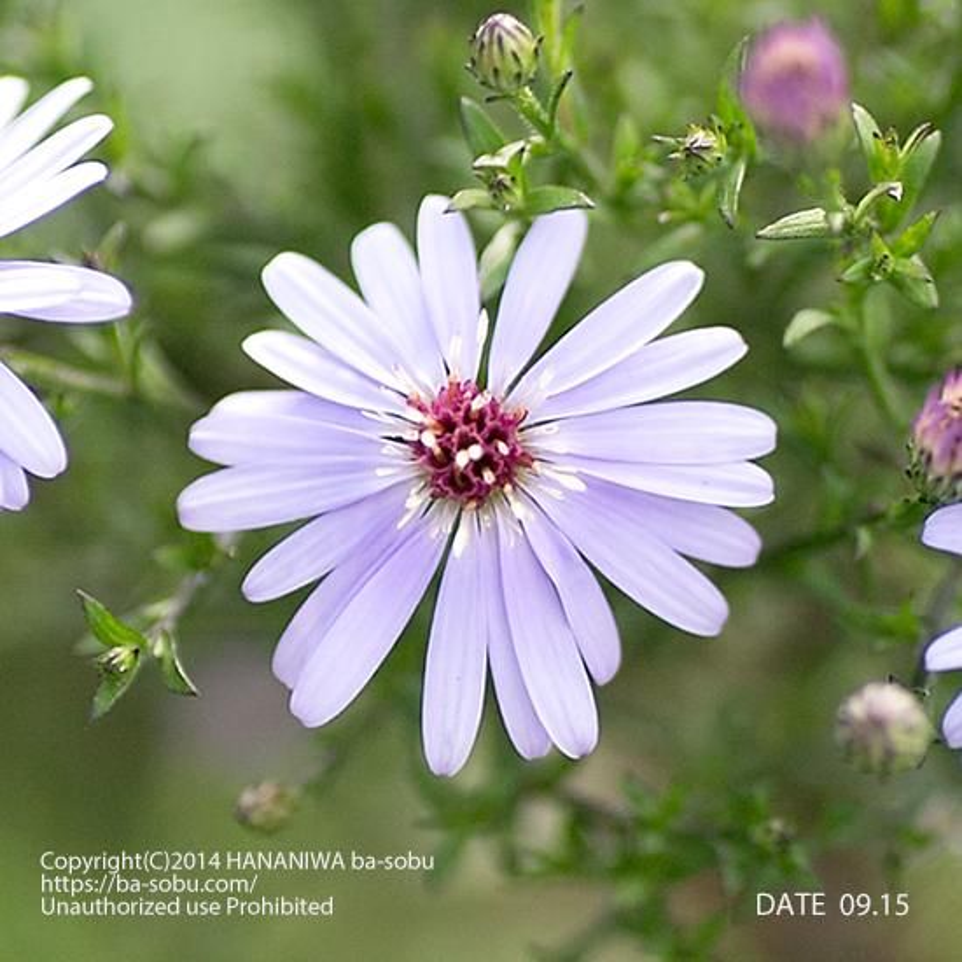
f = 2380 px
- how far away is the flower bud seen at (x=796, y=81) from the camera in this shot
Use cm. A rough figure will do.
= 16
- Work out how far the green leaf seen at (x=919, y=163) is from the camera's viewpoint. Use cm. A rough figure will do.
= 14
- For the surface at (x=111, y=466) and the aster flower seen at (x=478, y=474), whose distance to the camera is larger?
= surface at (x=111, y=466)
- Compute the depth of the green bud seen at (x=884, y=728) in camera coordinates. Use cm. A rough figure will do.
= 13
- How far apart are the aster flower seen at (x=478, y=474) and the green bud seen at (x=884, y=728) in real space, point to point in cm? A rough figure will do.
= 3
